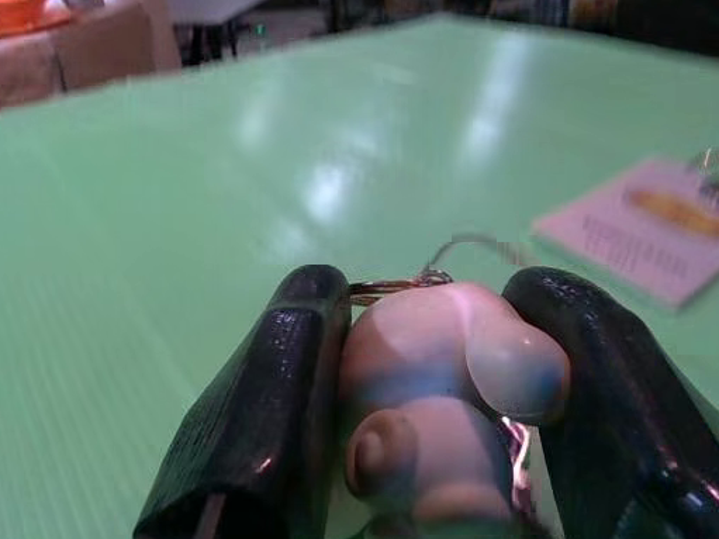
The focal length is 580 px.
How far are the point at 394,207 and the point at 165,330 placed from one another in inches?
4.11

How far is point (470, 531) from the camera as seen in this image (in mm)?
72

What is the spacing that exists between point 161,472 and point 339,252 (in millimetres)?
151

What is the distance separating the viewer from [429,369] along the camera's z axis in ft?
0.27

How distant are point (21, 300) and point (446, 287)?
0.17m

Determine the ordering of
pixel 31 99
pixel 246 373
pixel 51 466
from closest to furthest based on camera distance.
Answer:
pixel 246 373
pixel 51 466
pixel 31 99

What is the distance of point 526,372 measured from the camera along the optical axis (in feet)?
0.23

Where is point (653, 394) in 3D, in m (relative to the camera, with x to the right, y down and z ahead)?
(0.032, 0.014, 0.062)

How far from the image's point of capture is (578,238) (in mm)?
197

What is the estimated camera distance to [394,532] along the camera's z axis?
7.6 centimetres

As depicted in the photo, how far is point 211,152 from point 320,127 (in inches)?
2.44

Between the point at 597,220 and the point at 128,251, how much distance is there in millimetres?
178

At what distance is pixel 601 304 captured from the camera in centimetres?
7.5

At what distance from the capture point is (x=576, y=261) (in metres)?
0.19

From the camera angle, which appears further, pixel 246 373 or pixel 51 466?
pixel 51 466

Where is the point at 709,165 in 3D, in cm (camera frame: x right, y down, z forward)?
(14.7, -4.4, 23.0)

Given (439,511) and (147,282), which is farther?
(147,282)

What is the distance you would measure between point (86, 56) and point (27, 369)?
109.2cm

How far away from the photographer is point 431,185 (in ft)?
0.84

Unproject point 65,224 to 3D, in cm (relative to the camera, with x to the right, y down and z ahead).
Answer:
(-12.6, -2.0, 25.2)

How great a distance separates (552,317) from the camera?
78 mm

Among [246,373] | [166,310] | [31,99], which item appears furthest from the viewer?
[31,99]

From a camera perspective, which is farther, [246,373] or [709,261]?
[709,261]
